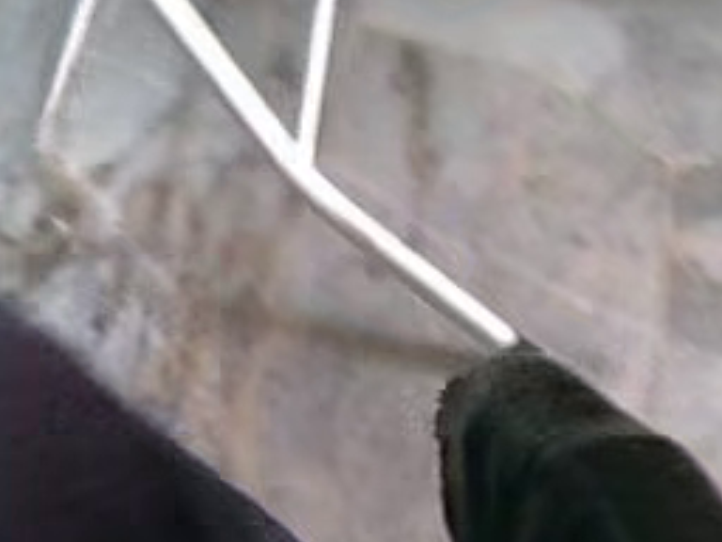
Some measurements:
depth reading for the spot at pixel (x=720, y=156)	109 centimetres
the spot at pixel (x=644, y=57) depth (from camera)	116 centimetres
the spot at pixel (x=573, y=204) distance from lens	106 centimetres
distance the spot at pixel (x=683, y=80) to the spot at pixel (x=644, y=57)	4 centimetres
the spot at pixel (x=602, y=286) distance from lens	100 centimetres
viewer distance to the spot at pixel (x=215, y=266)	102 centimetres
